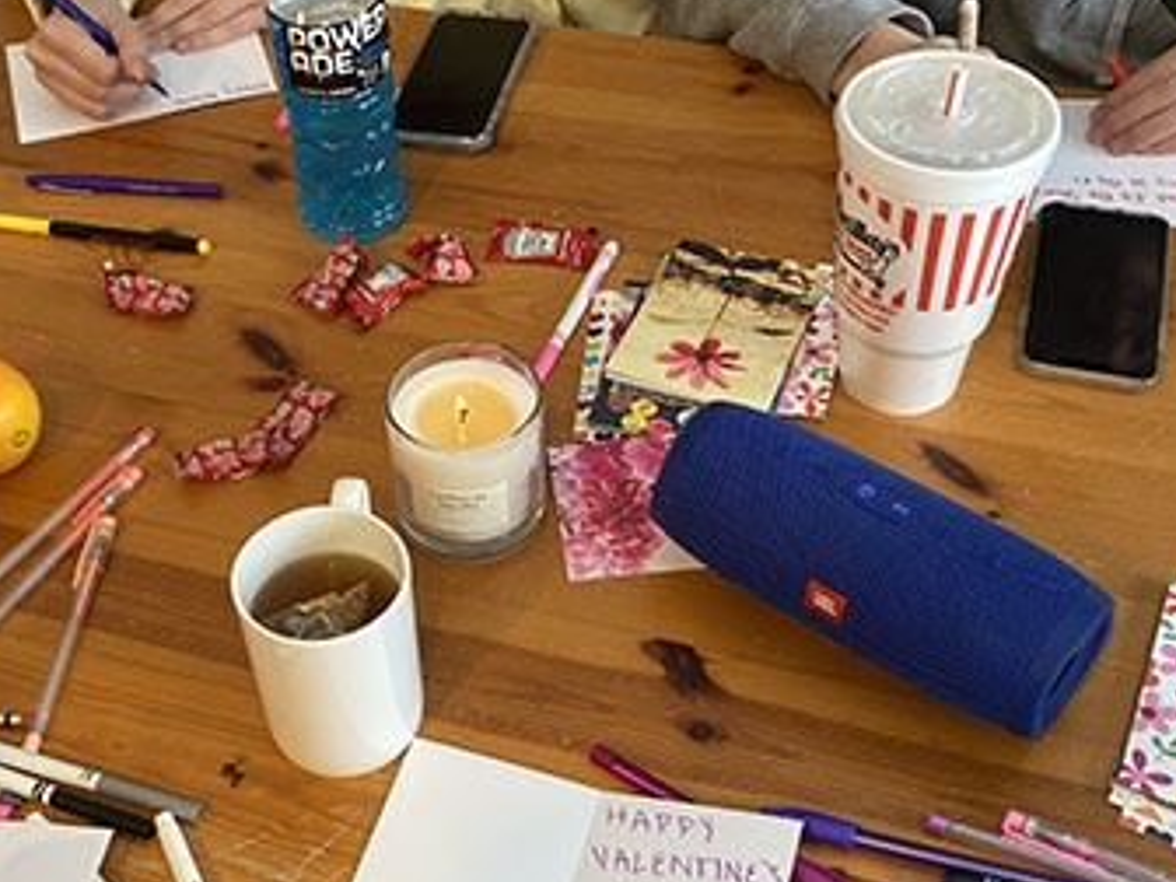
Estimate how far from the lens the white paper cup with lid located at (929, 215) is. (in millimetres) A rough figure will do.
940mm
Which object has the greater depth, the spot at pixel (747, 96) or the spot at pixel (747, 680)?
the spot at pixel (747, 96)
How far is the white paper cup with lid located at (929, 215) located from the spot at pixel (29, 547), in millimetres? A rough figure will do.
460mm
